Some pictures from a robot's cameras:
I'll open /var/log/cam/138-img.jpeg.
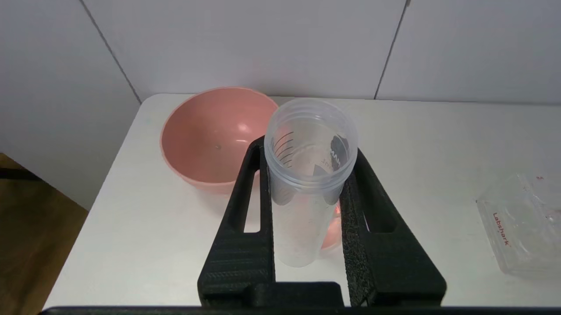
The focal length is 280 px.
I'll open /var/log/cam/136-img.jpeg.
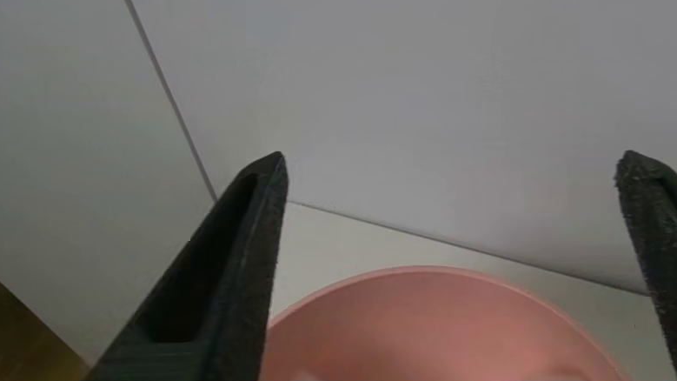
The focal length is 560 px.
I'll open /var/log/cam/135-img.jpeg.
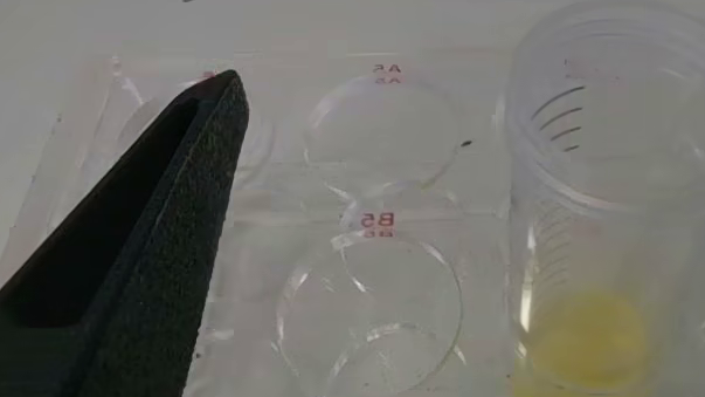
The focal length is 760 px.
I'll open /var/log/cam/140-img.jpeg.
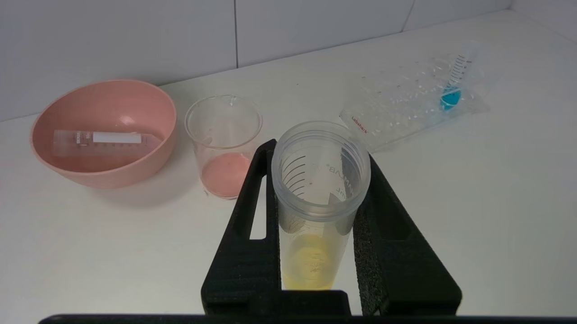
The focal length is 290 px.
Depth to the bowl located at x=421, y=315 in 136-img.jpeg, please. 225 mm
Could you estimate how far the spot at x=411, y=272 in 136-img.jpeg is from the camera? 214 mm
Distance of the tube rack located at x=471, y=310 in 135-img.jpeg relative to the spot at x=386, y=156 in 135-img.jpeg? 59 mm
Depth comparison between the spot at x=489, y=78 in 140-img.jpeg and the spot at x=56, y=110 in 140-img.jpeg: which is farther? The spot at x=489, y=78 in 140-img.jpeg
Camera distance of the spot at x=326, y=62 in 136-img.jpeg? 248 mm
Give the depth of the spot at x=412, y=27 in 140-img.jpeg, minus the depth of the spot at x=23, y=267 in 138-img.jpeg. -394 mm
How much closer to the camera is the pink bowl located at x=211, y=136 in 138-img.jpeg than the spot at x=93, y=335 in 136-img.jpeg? 358 mm
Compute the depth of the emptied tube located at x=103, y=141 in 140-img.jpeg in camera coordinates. 334 mm
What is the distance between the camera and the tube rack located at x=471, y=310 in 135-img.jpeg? 203 mm
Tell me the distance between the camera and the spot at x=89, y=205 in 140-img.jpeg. 352 mm
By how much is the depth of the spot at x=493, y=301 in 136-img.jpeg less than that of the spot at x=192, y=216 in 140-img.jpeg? 145 mm
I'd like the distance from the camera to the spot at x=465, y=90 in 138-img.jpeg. 434 mm
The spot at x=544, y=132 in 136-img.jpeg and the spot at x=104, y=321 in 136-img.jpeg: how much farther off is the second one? 460 mm
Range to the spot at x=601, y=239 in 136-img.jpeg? 260 mm
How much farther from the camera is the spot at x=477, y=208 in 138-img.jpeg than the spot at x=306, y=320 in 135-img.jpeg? 140 mm
